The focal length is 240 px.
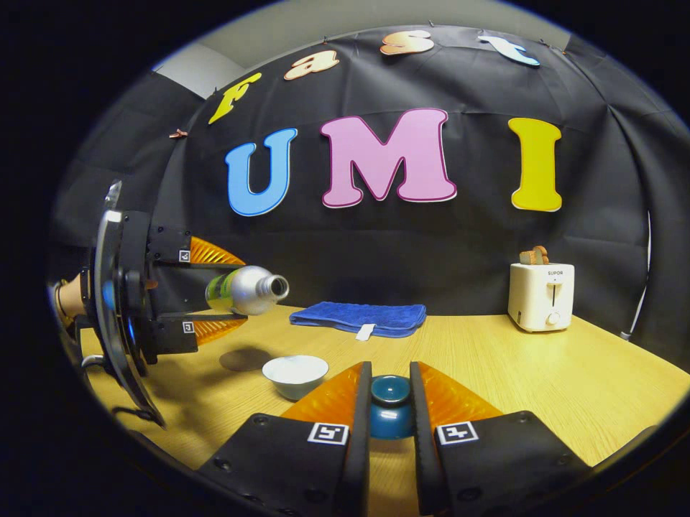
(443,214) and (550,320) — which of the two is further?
(443,214)

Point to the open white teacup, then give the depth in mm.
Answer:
(295, 374), 233 mm

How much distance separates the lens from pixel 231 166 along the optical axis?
0.755 meters

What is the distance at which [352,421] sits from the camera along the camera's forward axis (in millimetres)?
73

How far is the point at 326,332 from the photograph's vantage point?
533mm

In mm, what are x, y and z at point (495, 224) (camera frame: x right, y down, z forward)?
(361, -99, 467)

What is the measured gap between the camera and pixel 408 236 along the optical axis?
57.2 centimetres

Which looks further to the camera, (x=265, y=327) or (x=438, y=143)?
(x=265, y=327)

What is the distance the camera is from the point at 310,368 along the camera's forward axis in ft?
0.806

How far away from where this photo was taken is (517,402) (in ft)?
0.491

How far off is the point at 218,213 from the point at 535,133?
109.7cm

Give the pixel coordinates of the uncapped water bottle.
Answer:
[249,291]

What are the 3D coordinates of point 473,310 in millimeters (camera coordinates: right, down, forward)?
(343, 162, 538)

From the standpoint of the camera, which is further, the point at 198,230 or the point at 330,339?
the point at 198,230

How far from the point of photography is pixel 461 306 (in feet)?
1.802

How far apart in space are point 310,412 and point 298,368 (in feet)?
0.619

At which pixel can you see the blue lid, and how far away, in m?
(389, 401), 0.091 m

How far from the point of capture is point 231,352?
0.376m

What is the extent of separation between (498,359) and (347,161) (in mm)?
631
